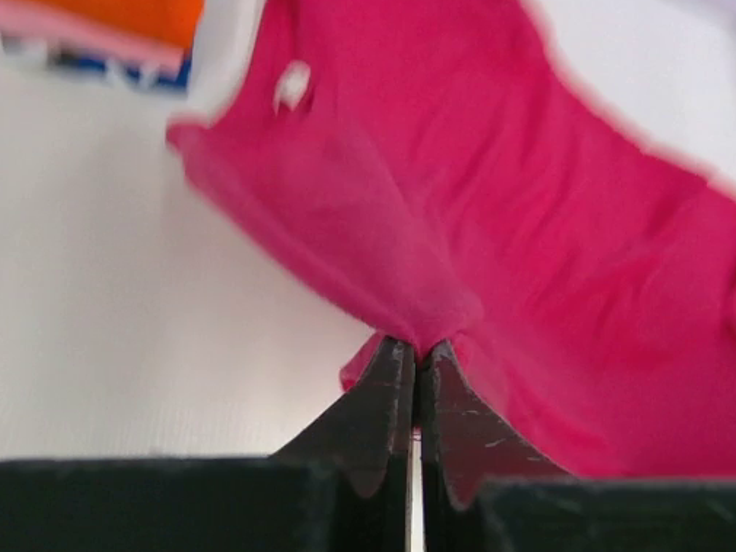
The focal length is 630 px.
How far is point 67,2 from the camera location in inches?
14.62

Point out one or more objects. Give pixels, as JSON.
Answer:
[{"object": "cloth", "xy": [547, 211]}]

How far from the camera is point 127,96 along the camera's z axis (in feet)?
1.495

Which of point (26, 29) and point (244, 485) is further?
point (26, 29)

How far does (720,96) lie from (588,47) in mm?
203

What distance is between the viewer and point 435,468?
0.077 metres

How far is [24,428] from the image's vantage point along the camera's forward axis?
1.241 feet

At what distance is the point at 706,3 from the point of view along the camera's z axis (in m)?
0.666

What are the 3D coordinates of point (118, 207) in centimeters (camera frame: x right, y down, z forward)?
(-16.6, -4.6, 43.3)

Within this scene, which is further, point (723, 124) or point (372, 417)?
point (723, 124)

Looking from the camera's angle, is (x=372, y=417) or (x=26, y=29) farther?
(x=26, y=29)

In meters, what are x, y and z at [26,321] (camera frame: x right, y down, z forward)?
(-0.205, 0.027, 0.394)

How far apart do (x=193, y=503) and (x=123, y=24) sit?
0.416m

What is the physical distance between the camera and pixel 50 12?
14.71 inches

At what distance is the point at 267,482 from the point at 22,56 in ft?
1.579

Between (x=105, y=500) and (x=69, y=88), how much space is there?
1.546ft

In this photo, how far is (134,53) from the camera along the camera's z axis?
40.6 centimetres

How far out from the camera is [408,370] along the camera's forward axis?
0.118 m
